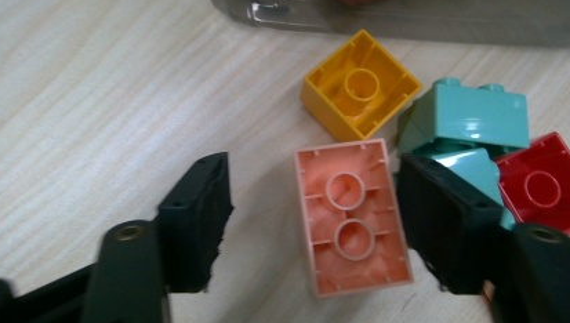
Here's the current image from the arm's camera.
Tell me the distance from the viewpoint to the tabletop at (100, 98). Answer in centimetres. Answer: 12.7 centimetres
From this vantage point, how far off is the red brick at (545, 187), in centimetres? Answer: 10.6 centimetres
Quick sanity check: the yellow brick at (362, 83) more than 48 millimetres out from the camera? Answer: Yes
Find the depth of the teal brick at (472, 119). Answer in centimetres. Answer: 9.8 centimetres
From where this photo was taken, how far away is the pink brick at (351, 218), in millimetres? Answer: 99 millimetres
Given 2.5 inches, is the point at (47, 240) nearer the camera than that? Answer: No
